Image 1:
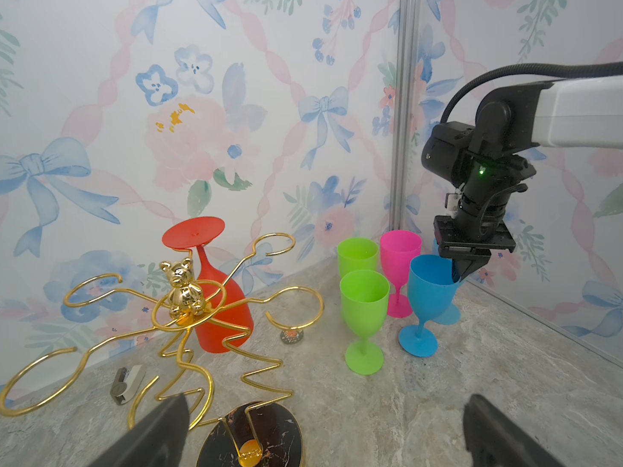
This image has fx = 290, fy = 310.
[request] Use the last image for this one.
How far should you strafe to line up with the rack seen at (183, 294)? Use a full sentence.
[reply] Seen from the wrist camera, the rack seen at (183, 294) is offset from the fingertips by 12.7cm to the left.
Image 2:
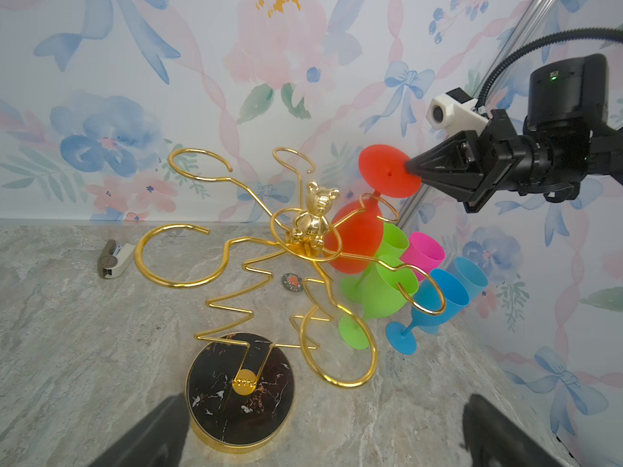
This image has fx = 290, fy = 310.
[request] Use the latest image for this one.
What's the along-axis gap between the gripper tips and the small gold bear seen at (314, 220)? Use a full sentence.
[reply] The fingertips would come level with the small gold bear seen at (314, 220) after a forward move of 16.3cm.
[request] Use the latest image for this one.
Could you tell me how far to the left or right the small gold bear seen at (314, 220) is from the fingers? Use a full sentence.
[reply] Seen from the wrist camera, the small gold bear seen at (314, 220) is offset from the fingertips by 0.6cm to the left.
